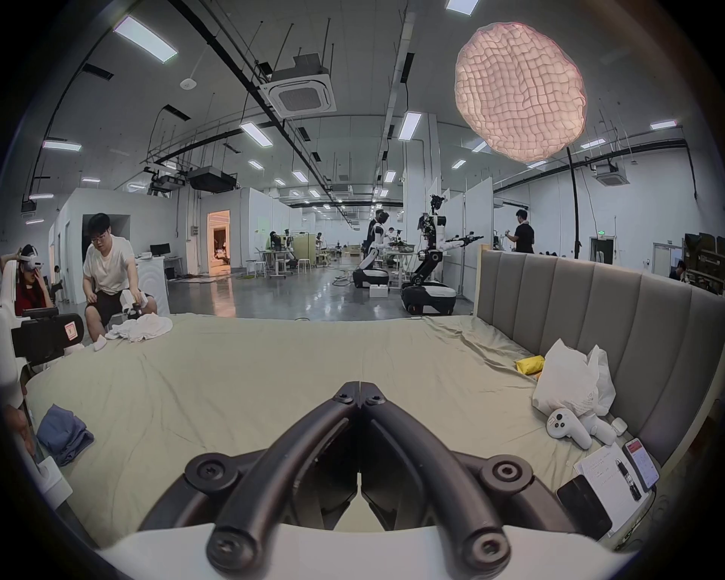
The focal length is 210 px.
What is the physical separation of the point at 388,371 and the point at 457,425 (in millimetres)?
262

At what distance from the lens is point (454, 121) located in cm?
451.1

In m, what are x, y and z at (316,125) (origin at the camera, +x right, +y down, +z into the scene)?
(-1.348, -4.839, 4.976)

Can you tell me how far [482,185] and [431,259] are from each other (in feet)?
4.114

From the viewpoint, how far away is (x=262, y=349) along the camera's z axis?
2.260 feet

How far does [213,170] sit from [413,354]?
23.052 feet

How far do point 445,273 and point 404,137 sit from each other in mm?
3128

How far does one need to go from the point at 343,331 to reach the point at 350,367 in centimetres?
28.2

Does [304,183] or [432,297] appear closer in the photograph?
[432,297]

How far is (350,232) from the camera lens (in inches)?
262.74

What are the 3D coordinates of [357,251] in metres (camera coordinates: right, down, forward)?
(-0.172, -1.194, 6.465)

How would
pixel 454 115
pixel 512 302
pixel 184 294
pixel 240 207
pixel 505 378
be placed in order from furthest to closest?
pixel 240 207 > pixel 454 115 > pixel 184 294 > pixel 512 302 > pixel 505 378

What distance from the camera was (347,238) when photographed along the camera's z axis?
21.909ft

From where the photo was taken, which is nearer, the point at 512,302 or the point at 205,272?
the point at 512,302

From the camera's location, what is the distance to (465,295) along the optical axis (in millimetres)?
3153

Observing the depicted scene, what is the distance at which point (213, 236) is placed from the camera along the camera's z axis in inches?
236.00

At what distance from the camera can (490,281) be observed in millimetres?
889

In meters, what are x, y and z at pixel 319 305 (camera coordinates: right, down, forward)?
(-0.633, 0.219, 3.105)

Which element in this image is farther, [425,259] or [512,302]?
[425,259]

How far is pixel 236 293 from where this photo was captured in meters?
3.748

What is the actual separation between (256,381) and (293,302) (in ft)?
9.435

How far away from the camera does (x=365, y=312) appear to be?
2.728 metres

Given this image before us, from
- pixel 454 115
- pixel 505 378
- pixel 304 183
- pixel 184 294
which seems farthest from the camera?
pixel 304 183
